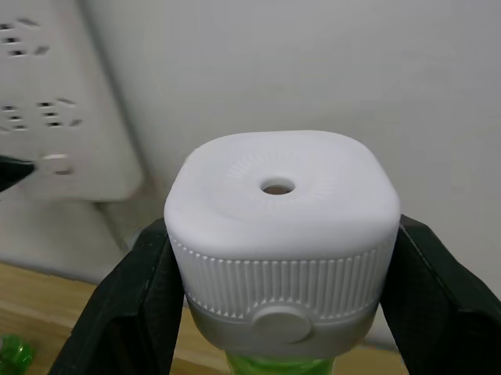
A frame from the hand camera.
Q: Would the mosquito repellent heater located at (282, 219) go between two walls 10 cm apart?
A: yes
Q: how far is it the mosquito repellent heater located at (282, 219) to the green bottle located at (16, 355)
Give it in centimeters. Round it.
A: 36 cm
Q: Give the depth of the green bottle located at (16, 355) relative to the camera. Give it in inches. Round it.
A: 11 in
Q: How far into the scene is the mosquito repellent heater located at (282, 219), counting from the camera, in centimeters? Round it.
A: 6 cm
